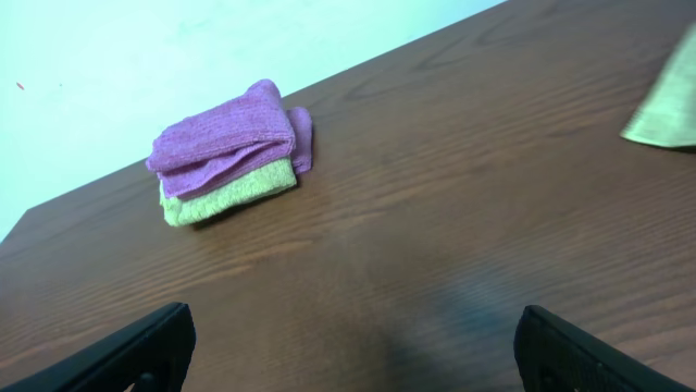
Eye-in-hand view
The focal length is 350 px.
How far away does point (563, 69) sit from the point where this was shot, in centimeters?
38.9 cm.
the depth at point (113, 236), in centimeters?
46.3 cm.
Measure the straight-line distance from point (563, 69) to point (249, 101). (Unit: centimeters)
35.0 cm.
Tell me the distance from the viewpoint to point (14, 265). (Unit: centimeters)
50.2 cm.
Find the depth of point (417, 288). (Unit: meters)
0.260 m.
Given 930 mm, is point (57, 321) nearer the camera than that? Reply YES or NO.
YES.
